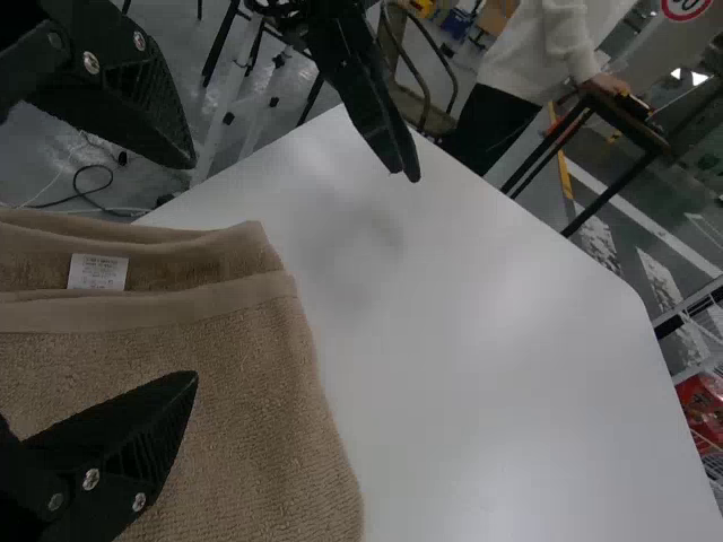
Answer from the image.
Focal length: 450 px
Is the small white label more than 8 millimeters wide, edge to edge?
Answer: Yes.
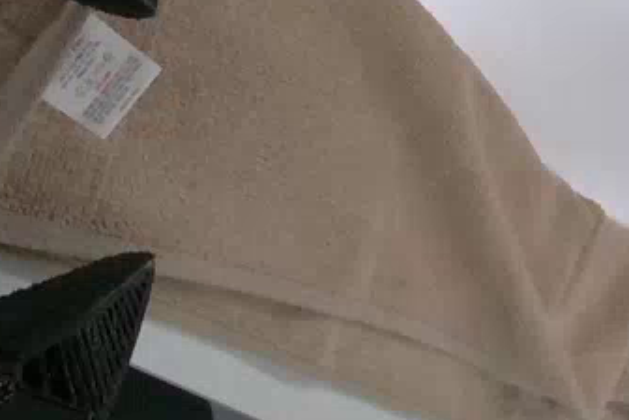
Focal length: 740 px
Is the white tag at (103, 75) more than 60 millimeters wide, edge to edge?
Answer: No.
